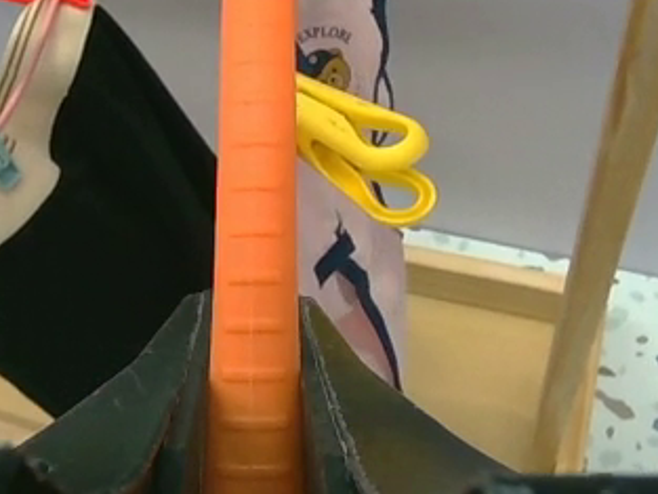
- Estimate the camera's range to the surface at (635, 492). Reply in plain English.
- Close to 34 mm.
- What is the depth value of the surface at (421, 465)? Reply in plain English.
- I'd say 76 mm.
- Say the depth of the surface at (425, 389). Reply in plain English.
- The depth is 633 mm.
- how far between the surface at (122, 421) and the surface at (635, 492)
Reply in plain English.
- It comes to 63 mm.
- What's the distance from my viewpoint to the surface at (175, 215)? Reply in plain English.
- 446 mm.
